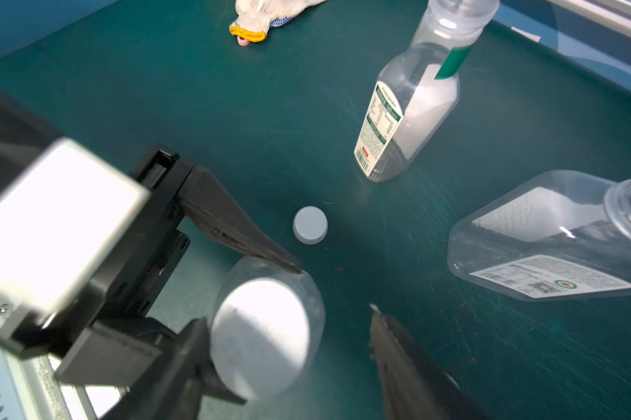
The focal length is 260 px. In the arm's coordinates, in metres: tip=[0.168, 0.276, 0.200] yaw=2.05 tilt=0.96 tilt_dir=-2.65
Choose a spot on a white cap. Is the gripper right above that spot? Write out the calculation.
White cap: at (309, 221)
Where the gripper would land: (287, 335)
Offset right in the image ~ 0.023 m
Offset up in the image ~ 0.112 m
Image right, in the arm's axes = (cos(yaw), sin(yaw)) = (cos(2.05), sin(2.05)) = (-0.461, 0.887)
Image up, in the arm's axes = (-sin(yaw), cos(yaw)) = (-0.887, -0.461)
Move = offset right * image right + offset up * image up = 0.023 * (-0.461, 0.887) + 0.112 * (-0.887, -0.461) = (-0.110, -0.031) m
New position = tip + move = (0.168, 0.276) + (-0.110, -0.031) = (0.058, 0.245) m
Distance to move = sqrt((-0.110)**2 + (-0.031)**2) = 0.114 m
Lined up (within 0.02 m)? 0.114 >= 0.02, so no
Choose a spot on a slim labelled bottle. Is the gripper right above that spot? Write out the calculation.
Slim labelled bottle: at (413, 100)
Where the gripper would land: (287, 335)
Offset right in the image ~ 0.105 m
Offset up in the image ~ 0.165 m
Image right, in the arm's axes = (cos(yaw), sin(yaw)) = (cos(2.05), sin(2.05)) = (-0.461, 0.887)
Image up, in the arm's axes = (-sin(yaw), cos(yaw)) = (-0.887, -0.461)
Move = offset right * image right + offset up * image up = 0.105 * (-0.461, 0.887) + 0.165 * (-0.887, -0.461) = (-0.195, 0.017) m
New position = tip + move = (0.168, 0.276) + (-0.195, 0.017) = (-0.027, 0.293) m
Distance to move = sqrt((-0.195)**2 + 0.017**2) = 0.196 m
Lined up (within 0.02 m)? 0.196 >= 0.02, so no
